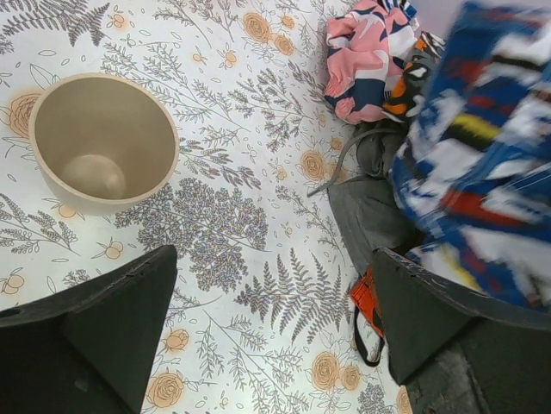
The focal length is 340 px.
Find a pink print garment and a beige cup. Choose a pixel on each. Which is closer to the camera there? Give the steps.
Pink print garment: at (366, 52), depth ≈ 38.7 cm
Beige cup: at (103, 138), depth ≈ 25.8 cm
Depths: 25.8 < 38.7
Closer to the camera: beige cup
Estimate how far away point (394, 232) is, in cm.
44.1
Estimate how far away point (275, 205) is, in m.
0.374
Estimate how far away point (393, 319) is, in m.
0.120
